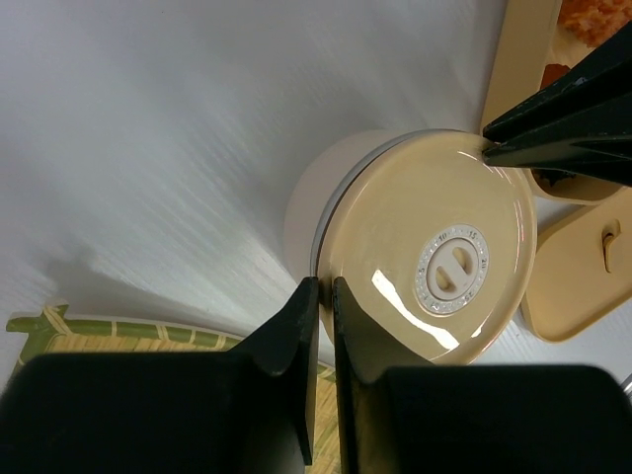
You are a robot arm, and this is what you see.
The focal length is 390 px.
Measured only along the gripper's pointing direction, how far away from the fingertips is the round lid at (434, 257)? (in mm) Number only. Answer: 22
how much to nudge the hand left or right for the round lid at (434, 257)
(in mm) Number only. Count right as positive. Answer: 49
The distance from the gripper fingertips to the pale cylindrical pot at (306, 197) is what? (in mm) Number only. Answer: 71
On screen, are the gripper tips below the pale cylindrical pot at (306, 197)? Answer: yes
